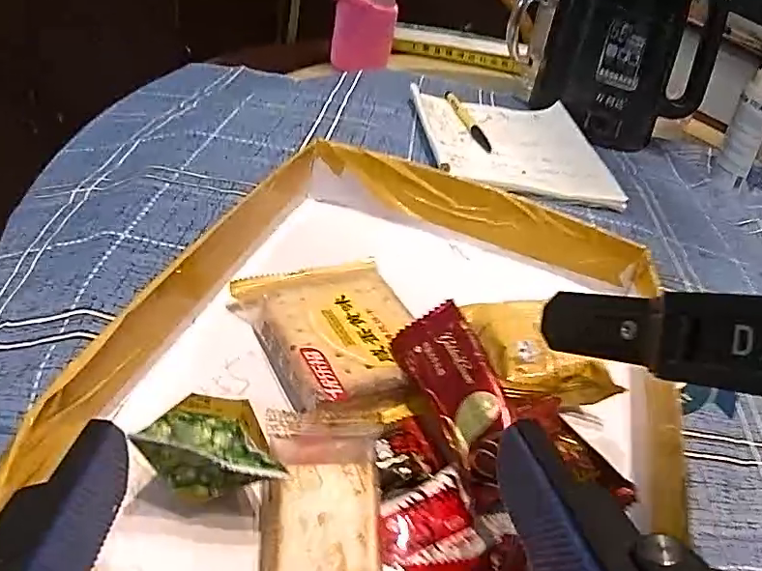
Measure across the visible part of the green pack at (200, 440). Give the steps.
Real span ~ 3.3 cm
Edges: (181, 402), (226, 489)
Apparent span = sqrt((226 - 181)**2 + (489 - 402)**2) = 98 px
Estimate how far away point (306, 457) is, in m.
0.204
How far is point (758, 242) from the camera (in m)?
0.466
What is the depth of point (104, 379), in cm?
21.6
